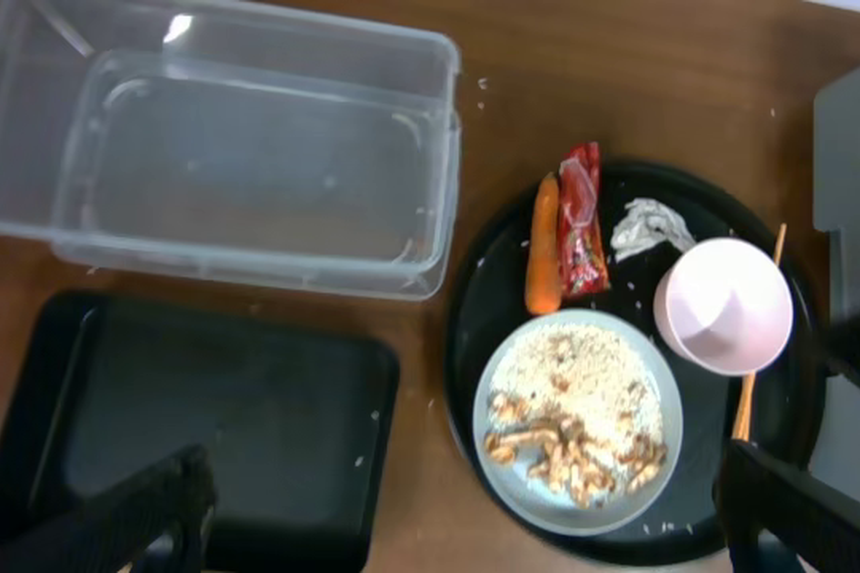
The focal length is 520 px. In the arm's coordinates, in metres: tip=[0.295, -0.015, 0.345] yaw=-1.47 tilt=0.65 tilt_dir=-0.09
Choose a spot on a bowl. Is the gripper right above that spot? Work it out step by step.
Bowl: pixel (548, 510)
Going straight down, the gripper lands at: (408, 402)
Gap right in the picture ≈ 0.119 m
Gap up in the picture ≈ -0.088 m
Picture right, in the arm's axes = (cos(yaw), sin(yaw)) = (cos(-1.47), sin(-1.47)) = (0.101, -0.995)
Picture up, in the arm's axes = (-sin(yaw), cos(yaw)) = (0.995, 0.101)
Move = gap right · picture right + gap up · picture up = 0.119 · (0.101, -0.995) + (-0.088) · (0.995, 0.101) = (-0.076, -0.127) m
Goal = tip + move = (0.295, -0.015) + (-0.076, -0.127) = (0.219, -0.142) m
Distance to move = √((-0.076)² + (-0.127)²) = 0.148 m
Lined up (within 0.02 m)? 0.148 ≥ 0.02, so no
